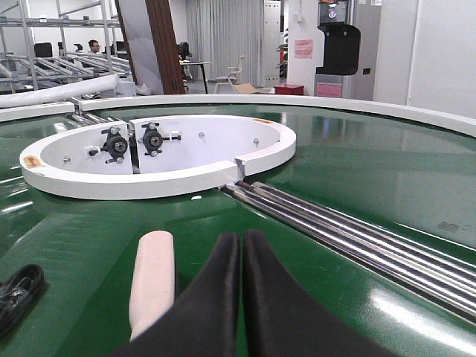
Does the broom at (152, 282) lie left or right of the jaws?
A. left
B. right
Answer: A. left
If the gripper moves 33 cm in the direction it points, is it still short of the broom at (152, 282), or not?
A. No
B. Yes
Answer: A. No
